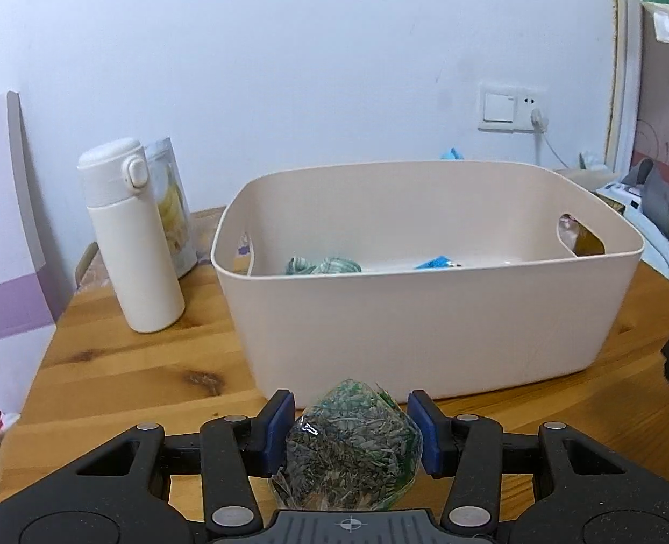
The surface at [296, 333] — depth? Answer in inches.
8.5 in
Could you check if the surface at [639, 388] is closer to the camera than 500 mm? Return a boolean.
true
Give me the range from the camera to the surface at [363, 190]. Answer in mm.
374 mm
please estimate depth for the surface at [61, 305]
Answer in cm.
56.6 cm
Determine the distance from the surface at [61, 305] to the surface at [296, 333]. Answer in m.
0.565 m
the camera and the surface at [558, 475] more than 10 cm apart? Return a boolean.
false
